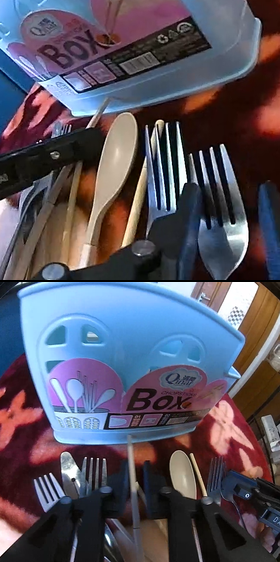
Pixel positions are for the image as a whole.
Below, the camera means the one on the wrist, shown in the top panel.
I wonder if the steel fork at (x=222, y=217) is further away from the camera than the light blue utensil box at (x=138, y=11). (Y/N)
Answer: N.
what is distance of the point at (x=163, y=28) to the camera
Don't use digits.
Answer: One hundred fifty-eight millimetres.
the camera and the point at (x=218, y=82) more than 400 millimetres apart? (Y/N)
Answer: N.
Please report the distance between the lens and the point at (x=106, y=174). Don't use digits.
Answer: One hundred seventy-six millimetres.
